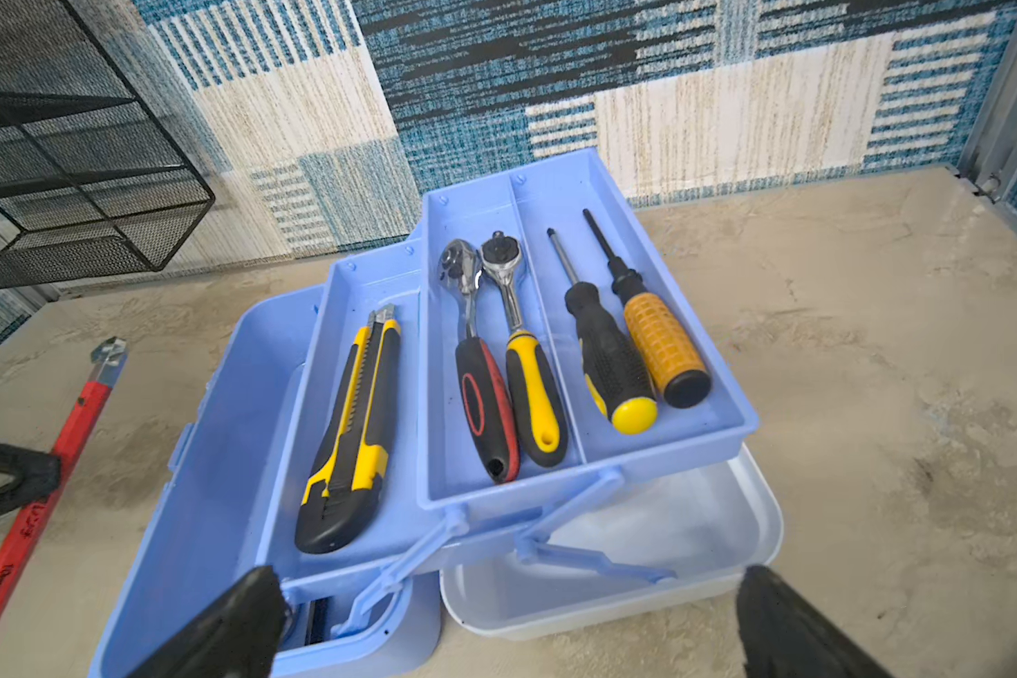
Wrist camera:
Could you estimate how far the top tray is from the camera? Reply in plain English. Roughly 13.0 in.
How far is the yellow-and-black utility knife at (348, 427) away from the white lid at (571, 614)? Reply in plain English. Somewhere around 5.5 in.
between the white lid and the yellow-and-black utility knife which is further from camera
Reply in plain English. The yellow-and-black utility knife is further.
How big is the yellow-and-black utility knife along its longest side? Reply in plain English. Maybe 5.3 in.
